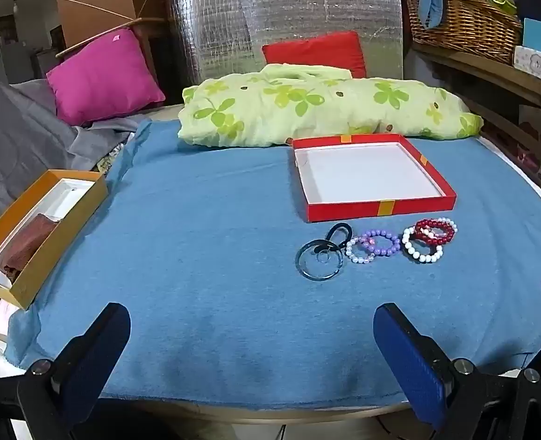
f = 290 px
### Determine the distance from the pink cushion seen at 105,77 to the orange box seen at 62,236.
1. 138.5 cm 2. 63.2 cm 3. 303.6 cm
2

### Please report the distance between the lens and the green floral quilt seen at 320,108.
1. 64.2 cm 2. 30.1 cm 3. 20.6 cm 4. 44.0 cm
1

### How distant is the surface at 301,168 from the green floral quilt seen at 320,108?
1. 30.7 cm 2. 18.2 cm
2

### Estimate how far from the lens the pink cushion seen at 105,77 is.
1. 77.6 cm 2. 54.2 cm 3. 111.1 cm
1

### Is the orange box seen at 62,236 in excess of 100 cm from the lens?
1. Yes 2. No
2

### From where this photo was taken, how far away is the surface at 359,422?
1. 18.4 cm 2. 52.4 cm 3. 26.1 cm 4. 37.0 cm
2

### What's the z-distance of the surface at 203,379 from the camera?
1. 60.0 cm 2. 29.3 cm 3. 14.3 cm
2

